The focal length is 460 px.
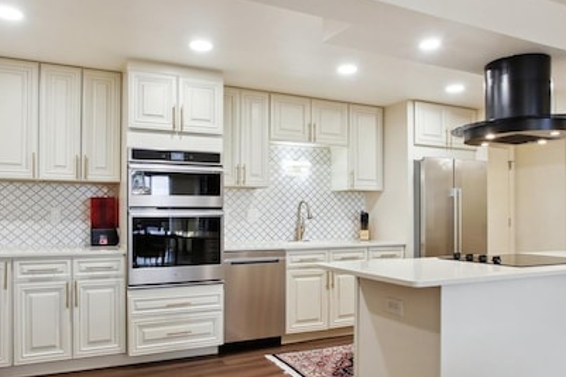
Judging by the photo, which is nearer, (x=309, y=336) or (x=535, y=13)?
(x=535, y=13)

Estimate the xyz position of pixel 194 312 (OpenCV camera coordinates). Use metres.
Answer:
(-0.72, 1.01, 3.60)

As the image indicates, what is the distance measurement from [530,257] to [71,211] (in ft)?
11.5

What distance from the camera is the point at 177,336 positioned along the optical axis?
11.6 feet

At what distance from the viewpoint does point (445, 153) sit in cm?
490

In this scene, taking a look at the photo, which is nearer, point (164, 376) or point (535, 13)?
point (535, 13)

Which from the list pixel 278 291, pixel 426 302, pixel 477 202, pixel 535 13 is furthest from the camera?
pixel 477 202

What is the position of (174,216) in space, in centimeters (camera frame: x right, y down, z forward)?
(-87, 23, 358)

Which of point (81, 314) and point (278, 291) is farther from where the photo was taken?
point (278, 291)

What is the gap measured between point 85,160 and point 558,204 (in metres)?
5.24

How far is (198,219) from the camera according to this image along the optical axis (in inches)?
145

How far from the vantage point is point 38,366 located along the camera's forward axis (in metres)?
3.21

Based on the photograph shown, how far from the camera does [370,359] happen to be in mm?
2466

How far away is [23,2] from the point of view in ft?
8.33

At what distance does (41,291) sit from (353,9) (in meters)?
2.78

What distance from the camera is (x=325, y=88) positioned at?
4.29 m

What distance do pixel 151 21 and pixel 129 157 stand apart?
3.54ft

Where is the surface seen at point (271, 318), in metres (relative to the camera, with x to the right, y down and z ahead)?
(-0.10, 1.16, 3.97)

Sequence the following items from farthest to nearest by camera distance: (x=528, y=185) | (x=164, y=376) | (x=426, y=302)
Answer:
(x=528, y=185) > (x=164, y=376) > (x=426, y=302)

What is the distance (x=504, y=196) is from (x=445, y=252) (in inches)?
73.6

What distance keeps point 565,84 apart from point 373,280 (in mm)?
2204

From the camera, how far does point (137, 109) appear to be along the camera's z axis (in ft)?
11.5

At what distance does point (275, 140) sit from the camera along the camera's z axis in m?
4.40
